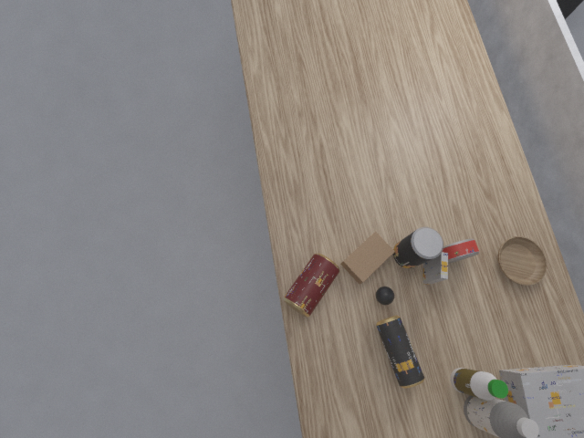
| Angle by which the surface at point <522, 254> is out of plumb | 90° |
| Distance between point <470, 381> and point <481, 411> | 6.1cm |
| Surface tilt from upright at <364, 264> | 90° |
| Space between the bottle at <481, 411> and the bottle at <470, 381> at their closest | 0.9cm |
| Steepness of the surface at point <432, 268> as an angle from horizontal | 90° |
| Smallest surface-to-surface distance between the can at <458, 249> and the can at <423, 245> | 2.0cm |
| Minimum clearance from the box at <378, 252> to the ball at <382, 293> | 3.3cm |
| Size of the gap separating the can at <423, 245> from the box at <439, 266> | 0.7cm |
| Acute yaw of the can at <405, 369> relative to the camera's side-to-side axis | 71° |
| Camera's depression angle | 73° |
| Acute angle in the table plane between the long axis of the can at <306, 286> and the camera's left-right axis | 55° |
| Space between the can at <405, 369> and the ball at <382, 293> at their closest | 2.6cm |
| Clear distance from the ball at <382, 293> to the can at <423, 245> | 6.1cm |
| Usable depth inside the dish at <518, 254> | 1.8cm |
